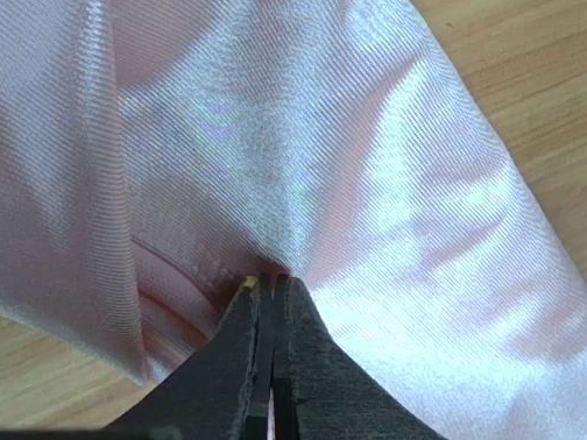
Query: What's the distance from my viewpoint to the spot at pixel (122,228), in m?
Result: Roughly 0.134 meters.
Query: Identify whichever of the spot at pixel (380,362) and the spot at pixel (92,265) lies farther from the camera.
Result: The spot at pixel (380,362).
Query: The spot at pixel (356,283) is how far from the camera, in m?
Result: It's roughly 0.170 meters from the lens.
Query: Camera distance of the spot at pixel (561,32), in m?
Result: 0.172 meters from the camera.
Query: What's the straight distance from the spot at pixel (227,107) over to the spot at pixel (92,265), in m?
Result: approx 0.037 meters
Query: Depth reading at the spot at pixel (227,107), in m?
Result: Around 0.134 meters.
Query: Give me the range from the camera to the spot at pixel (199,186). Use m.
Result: It's roughly 0.138 meters from the lens.
